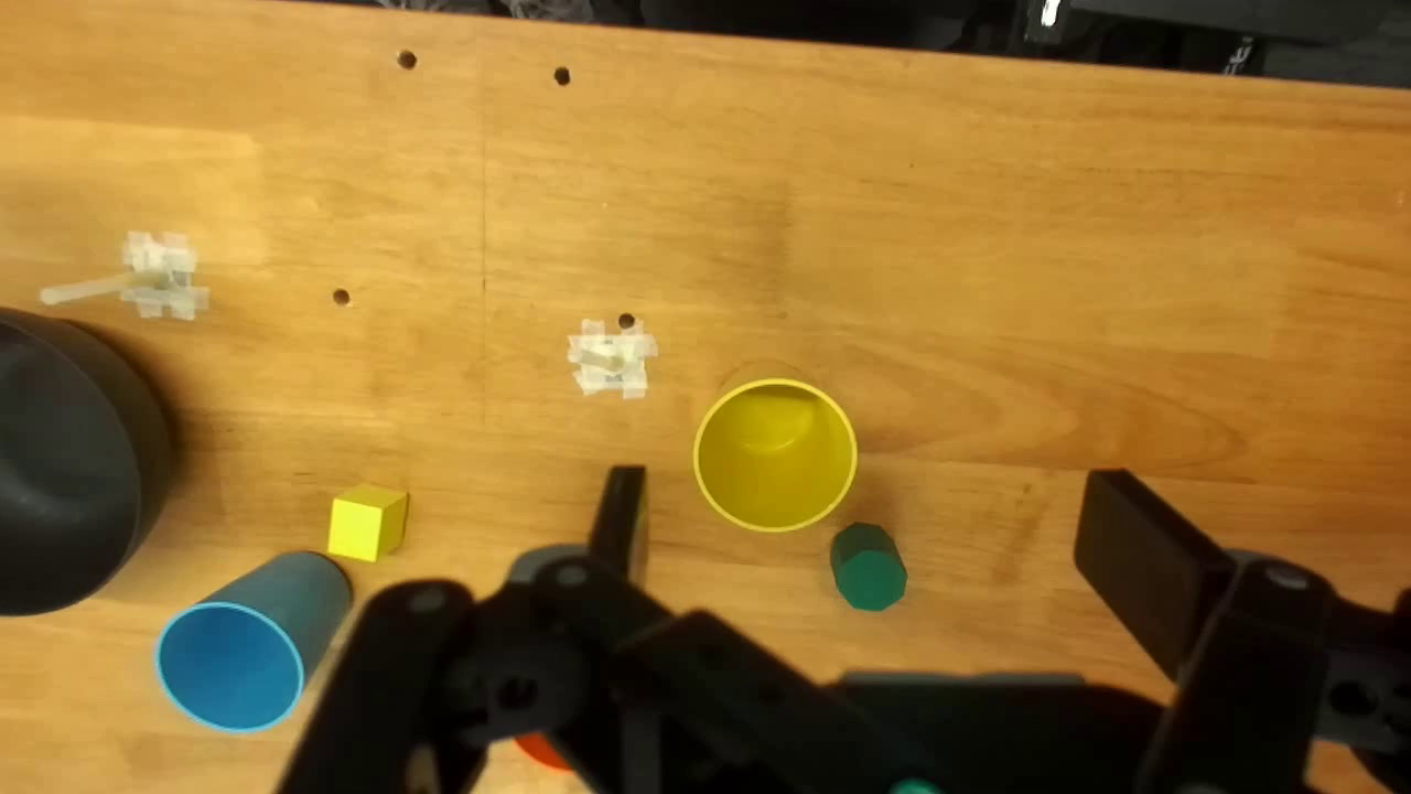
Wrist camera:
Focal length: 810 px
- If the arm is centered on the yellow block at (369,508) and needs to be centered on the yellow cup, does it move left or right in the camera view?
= right
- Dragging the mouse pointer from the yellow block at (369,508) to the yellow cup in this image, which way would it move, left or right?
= right
